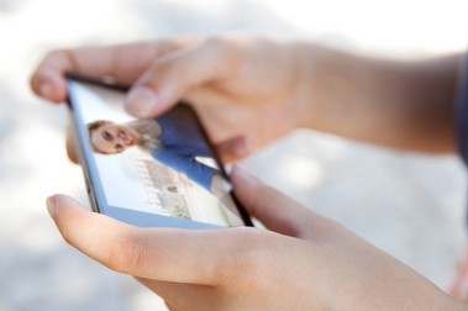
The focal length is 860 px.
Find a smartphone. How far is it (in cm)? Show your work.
Pixel: (150, 162)
Endpoints: (68, 103), (251, 223)
Size in the image = sqrt((251 - 68)^2 + (223 - 103)^2) = 219 px
Real size ≈ 11.5 cm
Depth = focal length * real size / size in the image = 860 * 11.5 / 219 = 45.2 cm
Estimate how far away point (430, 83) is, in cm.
57.8
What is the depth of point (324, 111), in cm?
59.5
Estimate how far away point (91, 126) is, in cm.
46.8
